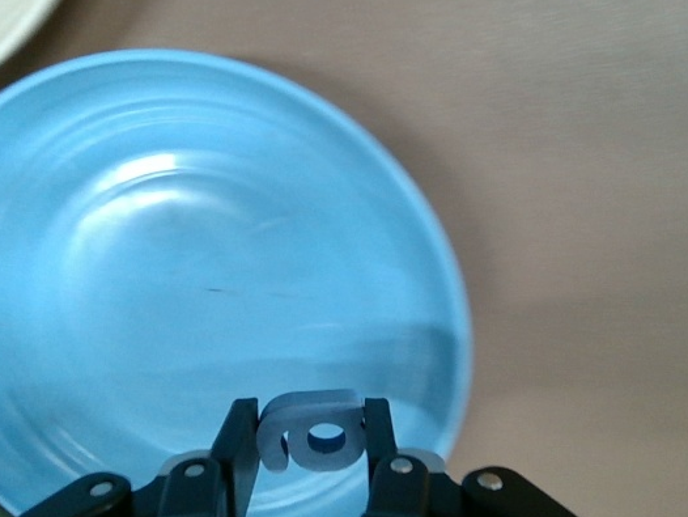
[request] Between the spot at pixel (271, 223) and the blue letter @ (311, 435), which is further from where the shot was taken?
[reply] The spot at pixel (271, 223)
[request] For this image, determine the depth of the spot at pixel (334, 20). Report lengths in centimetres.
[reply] 16.6 centimetres
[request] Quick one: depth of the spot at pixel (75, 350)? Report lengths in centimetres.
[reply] 20.1 centimetres
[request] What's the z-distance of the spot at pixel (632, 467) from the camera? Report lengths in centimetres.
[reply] 20.3 centimetres
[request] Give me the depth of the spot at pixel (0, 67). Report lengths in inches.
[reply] 7.0 inches
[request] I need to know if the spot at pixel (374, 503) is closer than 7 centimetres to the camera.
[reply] No
